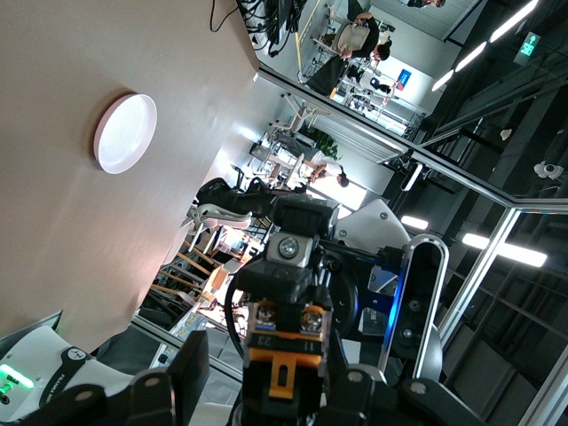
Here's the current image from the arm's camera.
Q: Of the switch seen at 284,356 and the spot at 162,67, which lies nearer to the camera? Reply in plain English.
A: Going with the switch seen at 284,356.
Q: Tell me how far it is between the spot at 51,358 and the switch seen at 284,356. Use cm. Reply in plain English.
A: approx 82.0 cm
Q: Is the spot at 51,358 farther from the camera than the spot at 127,209, or is it the other way around? Reply in plain English.
A: the spot at 127,209
Q: Compare the depth of the spot at 29,326 and the spot at 325,236; which is closer to the camera? Reply in plain English.
A: The spot at 325,236 sits closer.
